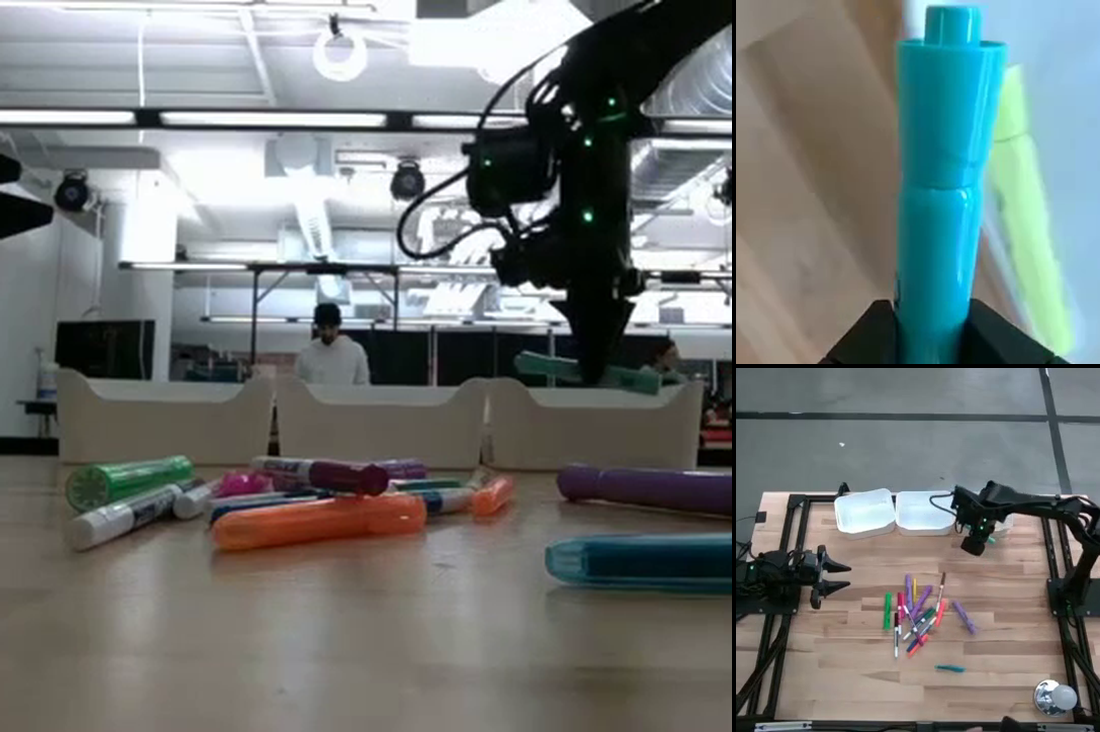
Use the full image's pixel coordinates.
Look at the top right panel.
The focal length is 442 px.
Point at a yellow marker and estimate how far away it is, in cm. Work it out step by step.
Pixel: (1031, 230)
Endpoints: (998, 218), (1047, 207)
Apparent span = sqrt((1047 - 998)^2 + (218 - 207)^2) = 50 px
Physical span ≈ 2.2 cm
Distance = focal length * physical span / apparent span = 442 * 2.2 / 50 = 19.4 cm
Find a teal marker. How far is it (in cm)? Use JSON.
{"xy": [942, 202], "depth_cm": 7.8}
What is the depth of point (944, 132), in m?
0.074
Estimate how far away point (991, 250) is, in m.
0.187
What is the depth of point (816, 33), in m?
0.156
